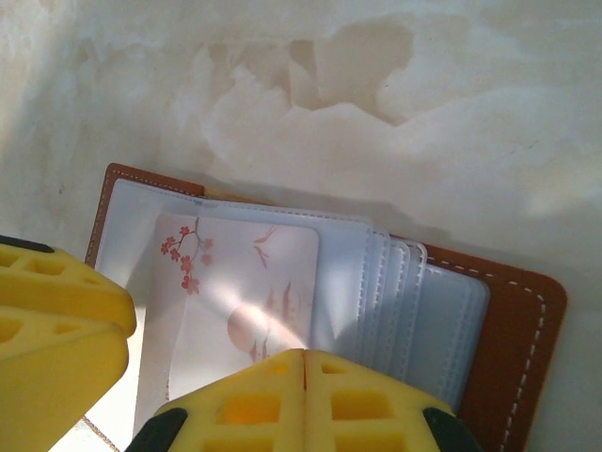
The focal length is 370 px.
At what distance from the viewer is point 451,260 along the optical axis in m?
0.084

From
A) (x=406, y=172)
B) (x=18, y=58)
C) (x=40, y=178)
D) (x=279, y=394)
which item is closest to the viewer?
(x=279, y=394)

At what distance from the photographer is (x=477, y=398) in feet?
0.256

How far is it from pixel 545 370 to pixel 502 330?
10mm

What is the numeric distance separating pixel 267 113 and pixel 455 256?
2.80 inches

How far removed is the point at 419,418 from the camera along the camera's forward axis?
6.1 centimetres

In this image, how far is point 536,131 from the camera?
0.256ft

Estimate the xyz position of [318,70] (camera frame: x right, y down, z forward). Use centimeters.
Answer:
(0.5, -4.7, 10.8)

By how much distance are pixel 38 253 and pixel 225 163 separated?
6.7 cm

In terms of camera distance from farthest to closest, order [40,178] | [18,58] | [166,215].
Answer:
[18,58]
[40,178]
[166,215]

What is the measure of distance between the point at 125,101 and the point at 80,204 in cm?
5.3

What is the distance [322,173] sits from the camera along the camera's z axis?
4.13 inches

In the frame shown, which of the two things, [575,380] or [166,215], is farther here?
[166,215]

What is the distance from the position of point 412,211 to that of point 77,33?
19.6cm

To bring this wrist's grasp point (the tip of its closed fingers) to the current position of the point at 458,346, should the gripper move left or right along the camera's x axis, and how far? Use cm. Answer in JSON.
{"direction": "right", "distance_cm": 3.3}

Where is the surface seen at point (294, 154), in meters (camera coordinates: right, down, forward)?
(-0.002, -0.022, 0.110)

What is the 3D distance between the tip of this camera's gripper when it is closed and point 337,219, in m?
0.039

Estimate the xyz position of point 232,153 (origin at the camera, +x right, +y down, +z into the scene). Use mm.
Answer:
(-23, -25, 123)

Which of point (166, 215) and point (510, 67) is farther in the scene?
point (166, 215)

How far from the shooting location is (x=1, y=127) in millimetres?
228

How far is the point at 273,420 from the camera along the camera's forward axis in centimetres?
7.1

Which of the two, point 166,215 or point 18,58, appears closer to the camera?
point 166,215

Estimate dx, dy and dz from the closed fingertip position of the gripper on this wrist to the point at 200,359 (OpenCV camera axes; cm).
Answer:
(-3.1, 0.4, 1.8)

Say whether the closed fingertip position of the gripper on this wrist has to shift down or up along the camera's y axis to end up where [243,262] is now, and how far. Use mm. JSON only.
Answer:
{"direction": "up", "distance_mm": 26}

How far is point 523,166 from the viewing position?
0.079 meters

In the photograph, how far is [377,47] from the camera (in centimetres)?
9.9

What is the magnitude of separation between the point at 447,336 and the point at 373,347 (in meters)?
0.017
